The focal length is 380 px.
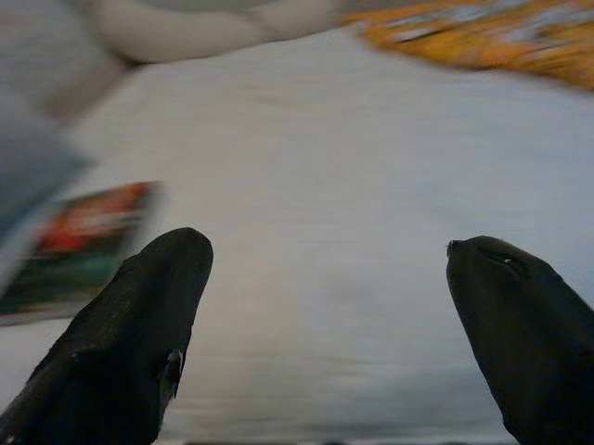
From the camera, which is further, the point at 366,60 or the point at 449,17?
the point at 449,17

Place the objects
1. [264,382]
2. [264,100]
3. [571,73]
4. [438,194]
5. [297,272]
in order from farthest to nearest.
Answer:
[264,100], [571,73], [438,194], [297,272], [264,382]

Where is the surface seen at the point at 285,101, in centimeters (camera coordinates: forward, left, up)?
(78.8, 3.1, 25.0)

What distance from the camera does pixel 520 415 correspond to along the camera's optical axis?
70 millimetres

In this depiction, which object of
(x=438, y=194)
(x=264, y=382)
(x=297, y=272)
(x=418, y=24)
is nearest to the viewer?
(x=264, y=382)

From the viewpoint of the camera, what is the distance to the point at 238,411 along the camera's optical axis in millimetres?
325

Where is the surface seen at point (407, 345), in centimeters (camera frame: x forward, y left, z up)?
(32.9, -9.3, -10.8)

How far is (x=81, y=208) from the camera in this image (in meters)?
0.53

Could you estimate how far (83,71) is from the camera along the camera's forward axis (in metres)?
0.93

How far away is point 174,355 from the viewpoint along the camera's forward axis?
0.08 metres

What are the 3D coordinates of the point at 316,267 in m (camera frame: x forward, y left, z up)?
(0.382, -0.016, -0.046)

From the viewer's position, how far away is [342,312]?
34.7 centimetres

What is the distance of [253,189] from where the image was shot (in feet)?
1.68

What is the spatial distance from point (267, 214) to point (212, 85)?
0.60 meters

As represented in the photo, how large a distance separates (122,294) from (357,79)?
0.83 m

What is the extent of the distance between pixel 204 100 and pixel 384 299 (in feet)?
2.23

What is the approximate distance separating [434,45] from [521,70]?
0.695 ft

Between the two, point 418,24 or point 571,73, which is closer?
point 571,73

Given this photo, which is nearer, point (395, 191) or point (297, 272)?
point (297, 272)

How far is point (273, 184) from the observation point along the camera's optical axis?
515mm

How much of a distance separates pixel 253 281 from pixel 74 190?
0.39 metres

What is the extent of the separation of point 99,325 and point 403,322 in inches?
12.26

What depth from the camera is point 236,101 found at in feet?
2.71
